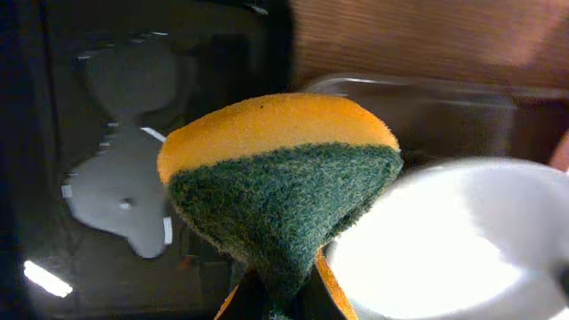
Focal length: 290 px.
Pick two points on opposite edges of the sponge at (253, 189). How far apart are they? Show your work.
True size ≈ 4.9 cm
Opposite edges: (211, 241), (331, 97)
Apparent size = √((331 - 211)² + (241 - 97)²) = 187 px
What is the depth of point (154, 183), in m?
0.187
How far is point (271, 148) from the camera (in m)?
0.067
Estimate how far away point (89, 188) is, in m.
0.180
